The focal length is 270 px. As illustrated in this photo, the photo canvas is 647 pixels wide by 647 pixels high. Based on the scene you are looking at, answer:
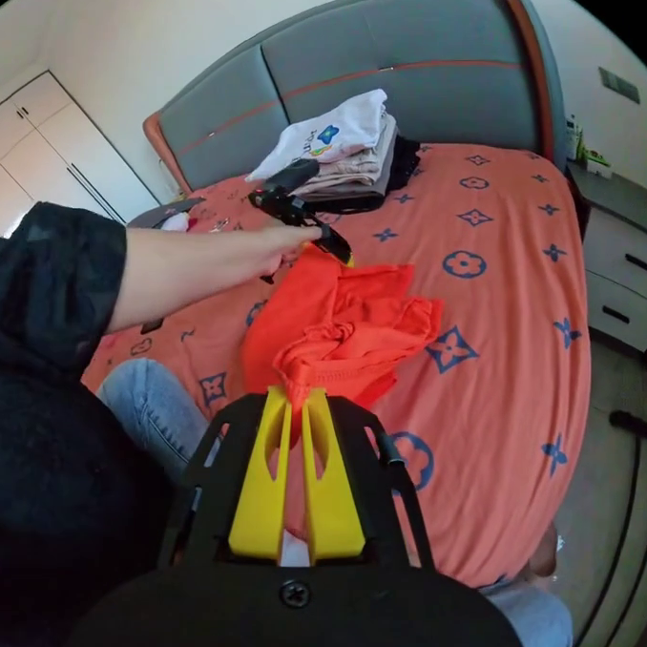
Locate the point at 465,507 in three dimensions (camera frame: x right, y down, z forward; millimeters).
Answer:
(144, 165, 199)

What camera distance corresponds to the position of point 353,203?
2.012 feet

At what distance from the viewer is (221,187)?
1.235m

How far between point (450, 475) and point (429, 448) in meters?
0.036

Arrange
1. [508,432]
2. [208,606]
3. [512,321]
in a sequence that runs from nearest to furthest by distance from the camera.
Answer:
1. [208,606]
2. [508,432]
3. [512,321]

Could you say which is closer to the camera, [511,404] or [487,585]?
[487,585]

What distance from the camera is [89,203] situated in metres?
1.565

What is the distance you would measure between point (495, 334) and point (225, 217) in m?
0.904

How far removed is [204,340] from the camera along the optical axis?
0.480m

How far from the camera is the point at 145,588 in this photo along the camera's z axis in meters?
0.027

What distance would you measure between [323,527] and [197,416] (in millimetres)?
318

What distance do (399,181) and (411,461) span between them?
0.614 m

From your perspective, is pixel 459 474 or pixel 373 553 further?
pixel 459 474

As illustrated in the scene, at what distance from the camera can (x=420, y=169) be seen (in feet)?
2.163

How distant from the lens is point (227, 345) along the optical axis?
44.8cm

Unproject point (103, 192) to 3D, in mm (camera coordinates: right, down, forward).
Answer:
(-1718, -1206, 1644)

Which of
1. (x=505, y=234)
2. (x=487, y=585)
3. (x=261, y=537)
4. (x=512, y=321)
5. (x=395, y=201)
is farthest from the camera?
(x=395, y=201)

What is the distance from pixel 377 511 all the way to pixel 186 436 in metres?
0.300

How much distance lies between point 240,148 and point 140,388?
1.266 m

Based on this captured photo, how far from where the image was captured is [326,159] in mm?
546

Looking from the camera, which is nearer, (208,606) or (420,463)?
(208,606)

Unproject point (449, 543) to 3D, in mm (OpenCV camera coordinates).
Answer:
(129, 195, 181)

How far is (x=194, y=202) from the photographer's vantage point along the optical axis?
103.4 cm
